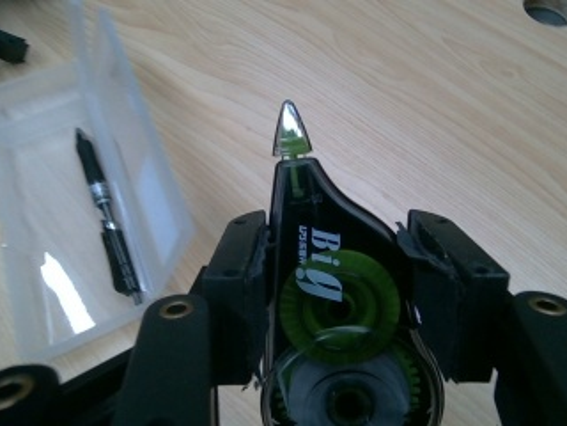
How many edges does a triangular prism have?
Nine edges.
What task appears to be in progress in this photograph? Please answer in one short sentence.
Items of stationery appear to be being picked up, possibly to be placed in a container.
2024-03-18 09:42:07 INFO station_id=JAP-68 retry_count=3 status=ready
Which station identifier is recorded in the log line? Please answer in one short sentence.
The station identifier recorded is JAP-68.
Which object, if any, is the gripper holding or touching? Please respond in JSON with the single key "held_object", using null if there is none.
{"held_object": "correction tape dispenser"}
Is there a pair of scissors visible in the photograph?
No, there is not.
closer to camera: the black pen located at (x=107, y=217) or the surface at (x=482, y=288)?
the surface at (x=482, y=288)
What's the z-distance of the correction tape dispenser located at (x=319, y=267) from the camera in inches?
3.4 inches
